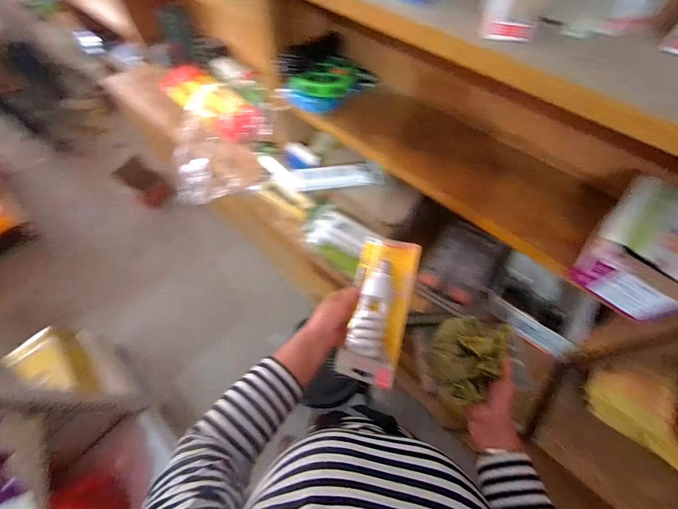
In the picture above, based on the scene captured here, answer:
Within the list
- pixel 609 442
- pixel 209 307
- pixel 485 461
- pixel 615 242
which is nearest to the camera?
pixel 485 461

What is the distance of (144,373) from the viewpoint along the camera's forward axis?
1272mm

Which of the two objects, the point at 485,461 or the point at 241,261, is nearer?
the point at 485,461

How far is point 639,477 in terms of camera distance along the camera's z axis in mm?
570

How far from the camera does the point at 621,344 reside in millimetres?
557

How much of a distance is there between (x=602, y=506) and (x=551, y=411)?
163 millimetres

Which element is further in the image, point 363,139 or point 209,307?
point 209,307

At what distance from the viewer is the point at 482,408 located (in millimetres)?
418

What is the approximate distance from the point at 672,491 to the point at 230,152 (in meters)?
1.43

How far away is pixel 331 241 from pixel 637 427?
762mm

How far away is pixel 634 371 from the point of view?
1.830 feet

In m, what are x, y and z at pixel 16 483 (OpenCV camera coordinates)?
(-0.627, 0.446, 0.560)

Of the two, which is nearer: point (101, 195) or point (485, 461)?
point (485, 461)

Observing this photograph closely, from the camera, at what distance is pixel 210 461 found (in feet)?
0.97

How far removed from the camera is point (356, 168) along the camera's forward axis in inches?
32.89

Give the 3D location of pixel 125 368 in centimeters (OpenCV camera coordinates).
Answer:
(-94.7, 50.7, 127.9)

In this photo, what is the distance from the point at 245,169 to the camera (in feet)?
3.41

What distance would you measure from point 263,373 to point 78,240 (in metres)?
2.06

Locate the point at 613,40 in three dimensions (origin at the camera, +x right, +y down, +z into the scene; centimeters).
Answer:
(39.3, -30.6, 41.2)

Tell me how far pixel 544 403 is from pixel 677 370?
0.771 feet

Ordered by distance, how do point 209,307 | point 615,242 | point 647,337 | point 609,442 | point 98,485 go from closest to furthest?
1. point 615,242
2. point 647,337
3. point 609,442
4. point 98,485
5. point 209,307

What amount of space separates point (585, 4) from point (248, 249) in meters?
1.43

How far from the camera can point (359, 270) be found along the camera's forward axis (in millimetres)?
492
